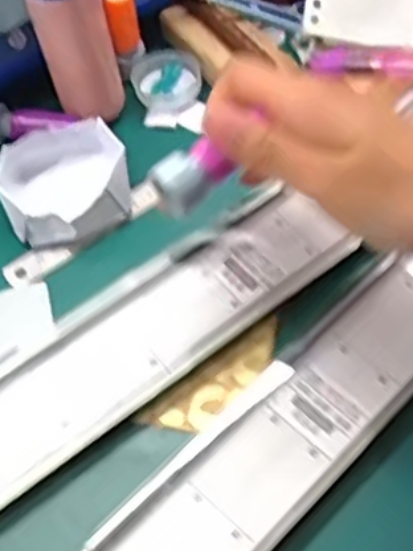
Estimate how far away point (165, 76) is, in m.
0.503
